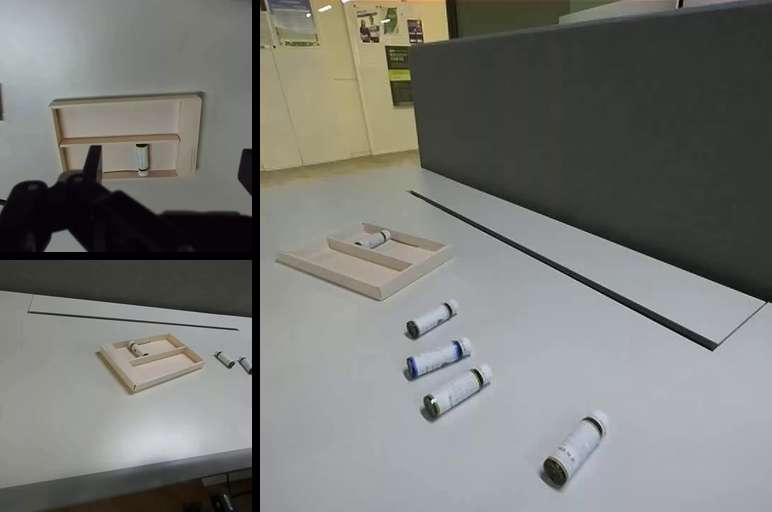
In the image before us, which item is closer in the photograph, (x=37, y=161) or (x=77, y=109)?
(x=77, y=109)

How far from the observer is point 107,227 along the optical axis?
0.306 feet

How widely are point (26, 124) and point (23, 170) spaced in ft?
0.382

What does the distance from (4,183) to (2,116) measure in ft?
0.568

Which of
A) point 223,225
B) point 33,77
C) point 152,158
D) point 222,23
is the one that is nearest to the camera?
point 223,225

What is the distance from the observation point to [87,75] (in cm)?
47.6

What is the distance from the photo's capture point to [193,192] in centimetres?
60.0

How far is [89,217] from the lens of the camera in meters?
0.099

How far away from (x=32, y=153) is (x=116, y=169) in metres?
0.185

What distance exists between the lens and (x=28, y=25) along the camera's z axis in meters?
0.436

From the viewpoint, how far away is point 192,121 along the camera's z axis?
494mm

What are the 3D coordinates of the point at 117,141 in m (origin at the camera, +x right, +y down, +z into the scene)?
(-0.017, 0.031, 0.521)

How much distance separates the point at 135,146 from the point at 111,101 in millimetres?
114

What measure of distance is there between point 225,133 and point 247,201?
0.203m

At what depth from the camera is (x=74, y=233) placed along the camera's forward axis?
0.374 ft

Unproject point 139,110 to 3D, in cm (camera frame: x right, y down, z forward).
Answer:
(2.6, -3.0, 50.6)

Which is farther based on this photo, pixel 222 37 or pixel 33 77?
pixel 33 77

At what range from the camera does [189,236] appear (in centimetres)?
7.4

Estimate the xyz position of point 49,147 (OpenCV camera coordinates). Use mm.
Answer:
(-163, 47, 545)

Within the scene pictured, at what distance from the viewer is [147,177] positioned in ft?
1.833

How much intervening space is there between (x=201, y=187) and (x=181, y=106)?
221mm

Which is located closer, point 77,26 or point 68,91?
point 77,26

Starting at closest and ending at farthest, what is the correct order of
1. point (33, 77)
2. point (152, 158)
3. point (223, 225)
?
point (223, 225), point (33, 77), point (152, 158)
